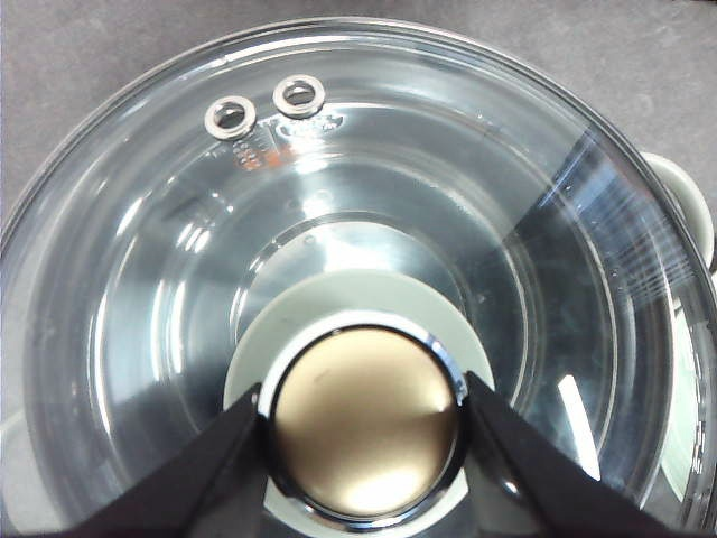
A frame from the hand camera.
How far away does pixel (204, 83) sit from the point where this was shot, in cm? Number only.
17.4
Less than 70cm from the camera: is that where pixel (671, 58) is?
Yes.
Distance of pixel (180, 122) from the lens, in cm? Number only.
17.7
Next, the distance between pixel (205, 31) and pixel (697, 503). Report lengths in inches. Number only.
13.6
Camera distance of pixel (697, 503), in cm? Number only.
16.3
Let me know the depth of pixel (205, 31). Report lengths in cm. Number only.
32.2
